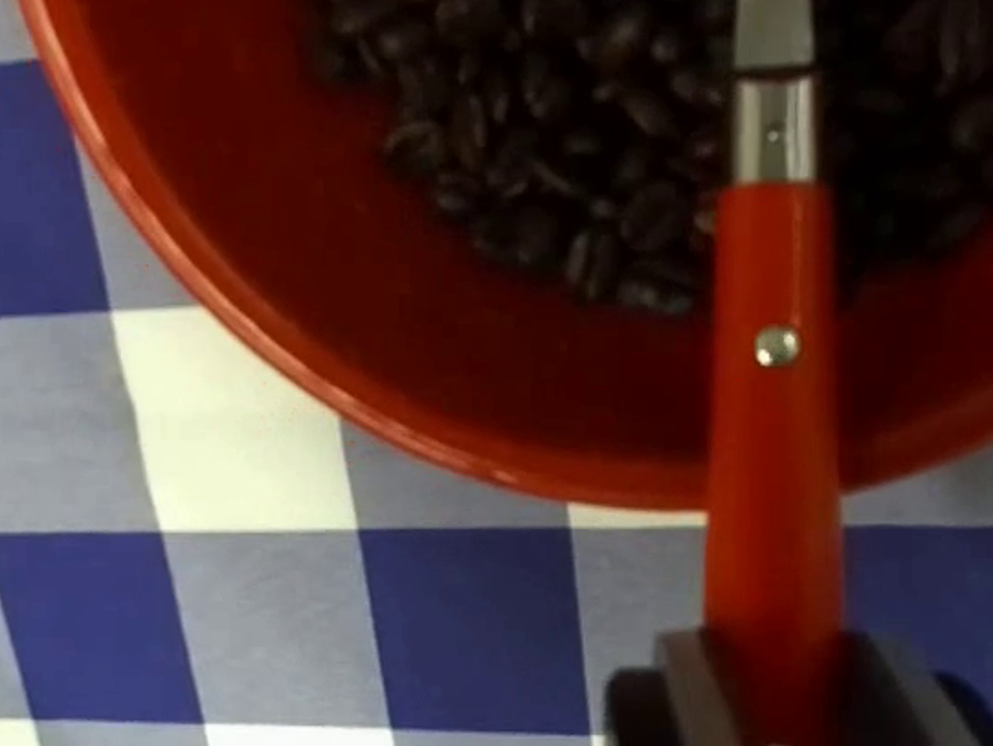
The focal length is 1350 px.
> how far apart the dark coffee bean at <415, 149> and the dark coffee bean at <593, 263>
Approximately 32 mm
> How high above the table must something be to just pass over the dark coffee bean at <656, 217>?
Approximately 22 mm
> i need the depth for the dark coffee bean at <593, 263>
Approximately 199 mm
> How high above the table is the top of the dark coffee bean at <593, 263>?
Approximately 22 mm
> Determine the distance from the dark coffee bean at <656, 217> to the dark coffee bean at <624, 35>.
Approximately 25 mm
